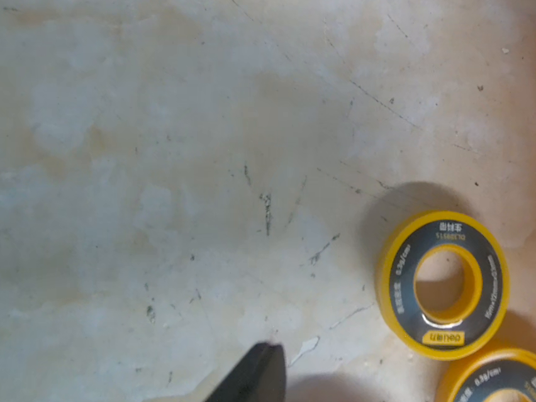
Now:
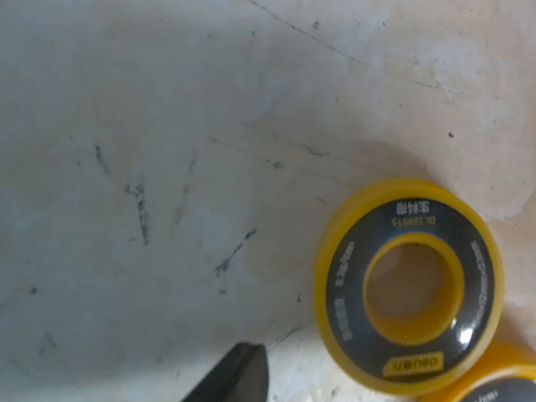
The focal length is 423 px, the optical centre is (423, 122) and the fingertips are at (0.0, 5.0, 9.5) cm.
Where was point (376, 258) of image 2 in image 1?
[424, 257]
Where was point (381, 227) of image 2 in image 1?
[429, 237]
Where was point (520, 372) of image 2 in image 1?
[518, 355]
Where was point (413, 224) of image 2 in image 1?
[450, 238]
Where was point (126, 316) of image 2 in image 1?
[248, 283]
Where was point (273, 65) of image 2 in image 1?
[362, 124]
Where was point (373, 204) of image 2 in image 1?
[423, 222]
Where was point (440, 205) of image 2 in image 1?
[469, 227]
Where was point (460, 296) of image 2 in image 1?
[478, 293]
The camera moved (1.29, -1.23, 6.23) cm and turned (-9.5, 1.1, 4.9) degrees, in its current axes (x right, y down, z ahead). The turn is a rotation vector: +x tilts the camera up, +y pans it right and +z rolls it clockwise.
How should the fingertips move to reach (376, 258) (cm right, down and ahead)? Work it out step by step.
Same point in image 1: (424, 257)
Lens distortion: small
Without the rotation = (424, 257) rotated by (9.5, -1.1, -4.9) degrees = (424, 183)
Disparity in y = 183 - 258 = -75 px
Pixels from centre = 183 - 122 = 61 px
Depth = (focal length * move down - pixels from centre * move ahead) / disparity = (423 * (-1.23) - 61 * 6.23) / (-75) = (-520.29 - 380.03) / (-75) = -900.32 / (-75) = 12.0 cm
Right of the camera ≈ -1.3 cm
Down from the camera ≈ 3.6 cm
Offset = (right, down, depth) - fingertips = (-1.3, 3.6, 12.0) - (0.0, 5.0, 9.5) = (-1.3, -1.4, 2.5) cm
Would closing now pinch that exact spot? no
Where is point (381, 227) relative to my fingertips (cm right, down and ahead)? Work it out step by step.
Same point in image 1: (429, 237)
Lens distortion: small
Without the rotation = (429, 237) rotated by (9.5, -1.1, -4.9) degrees = (427, 164)
Disparity in y = 164 - 227 = -63 px
Pixels from centre = 164 - 122 = 42 px
Depth = (focal length * move down - pixels from centre * move ahead) / disparity = (423 * (-1.23) - 42 * 6.23) / (-63) = (-520.29 - 261.66) / (-63) = -781.95 / (-63) = 12.4 cm
Right of the camera ≈ -1.2 cm
Down from the camera ≈ 2.9 cm
Offset = (right, down, depth) - fingertips = (-1.2, 2.9, 12.4) - (0.0, 5.0, 9.5) = (-1.2, -2.1, 2.9) cm
Would closing now pinch that exact spot? no
